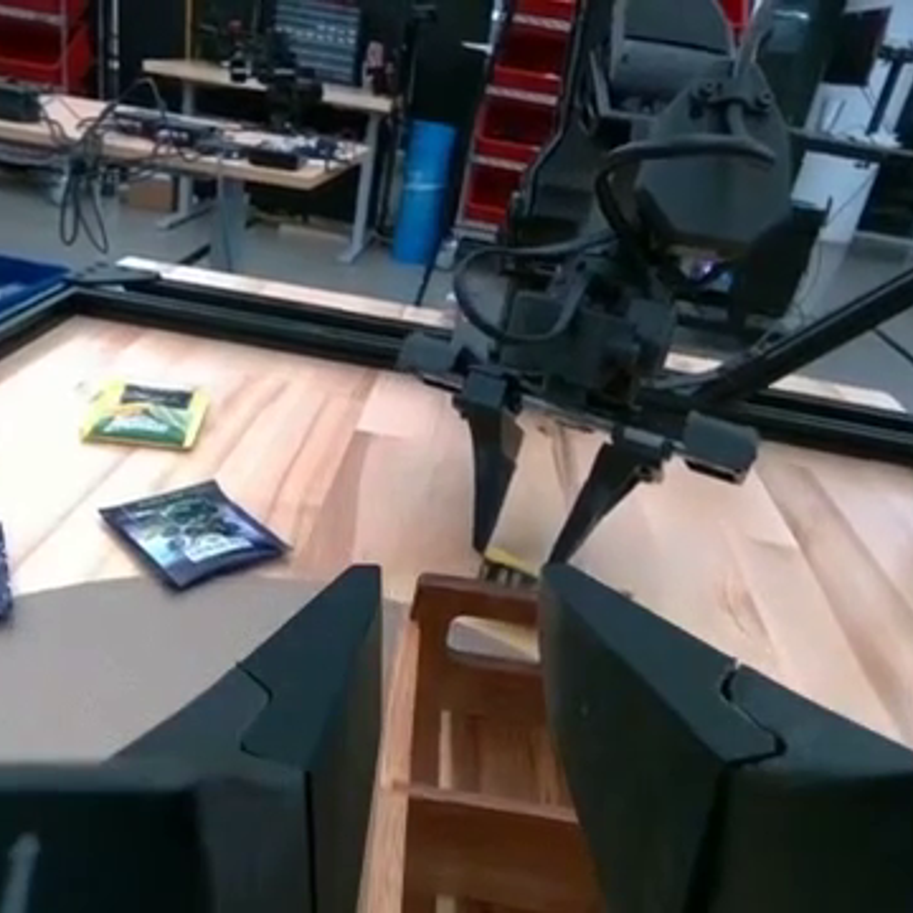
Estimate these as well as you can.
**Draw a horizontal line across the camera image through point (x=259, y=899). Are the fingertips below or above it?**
above

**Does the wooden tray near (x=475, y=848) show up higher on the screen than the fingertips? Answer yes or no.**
no

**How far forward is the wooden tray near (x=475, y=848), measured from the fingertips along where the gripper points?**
3.2 inches

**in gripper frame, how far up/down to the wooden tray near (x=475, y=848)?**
4.8 inches down

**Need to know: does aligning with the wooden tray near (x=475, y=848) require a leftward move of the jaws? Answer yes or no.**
no

